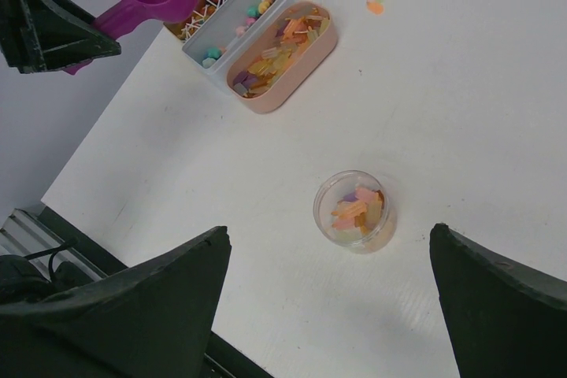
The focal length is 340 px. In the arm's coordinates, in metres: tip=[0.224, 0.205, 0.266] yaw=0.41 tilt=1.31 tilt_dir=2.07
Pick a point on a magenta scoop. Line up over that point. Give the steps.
Magenta scoop: pixel (135, 15)
Where the gripper would land: (403, 295)
Gap right in the image ≈ -0.237 m
Gap up in the image ≈ 0.280 m
Image right, in the arm's axes = (cos(yaw), sin(yaw)) = (cos(0.41), sin(0.41)) = (0.917, 0.399)
Image up, in the arm's axes = (-sin(yaw), cos(yaw)) = (-0.399, 0.917)
Move = gap right × image right + gap up × image up = -0.237 × (0.917, 0.399) + 0.280 × (-0.399, 0.917) = (-0.329, 0.162) m
New position = tip + move = (0.224, 0.205) + (-0.329, 0.162) = (-0.105, 0.367) m
Distance to move = √((-0.329)² + 0.162²) = 0.367 m
Lined up before moving (within 0.02 m)? 0.367 ≥ 0.02, so no
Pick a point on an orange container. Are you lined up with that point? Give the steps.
Orange container: pixel (268, 100)
Where the gripper would land: (403, 295)
Gap right in the image ≈ -0.168 m
Gap up in the image ≈ 0.280 m
Image right, in the arm's axes = (cos(yaw), sin(yaw)) = (cos(0.41), sin(0.41)) = (0.917, 0.399)
Image up, in the arm's axes = (-sin(yaw), cos(yaw)) = (-0.399, 0.917)
Move = gap right × image right + gap up × image up = -0.168 × (0.917, 0.399) + 0.280 × (-0.399, 0.917) = (-0.266, 0.190) m
New position = tip + move = (0.224, 0.205) + (-0.266, 0.190) = (-0.042, 0.395) m
Distance to move = √((-0.266)² + 0.190²) = 0.327 m
Lined up (within 0.02 m)? 0.327 ≥ 0.02, so no
